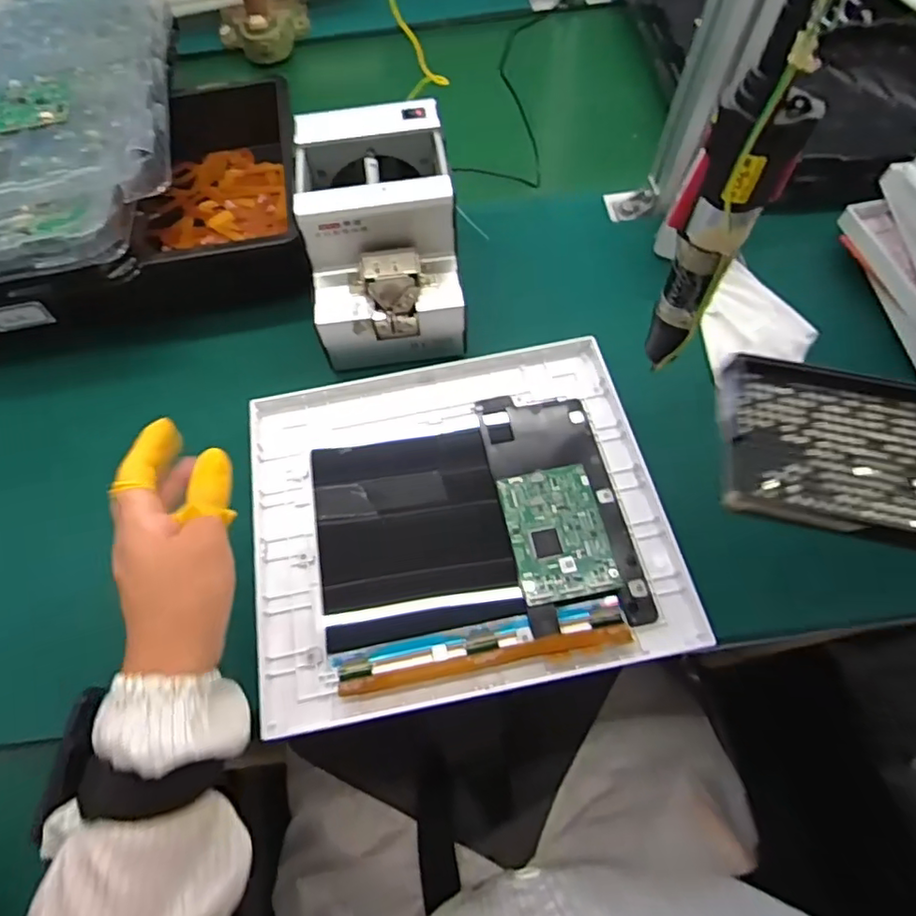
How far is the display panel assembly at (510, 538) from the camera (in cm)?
45.1
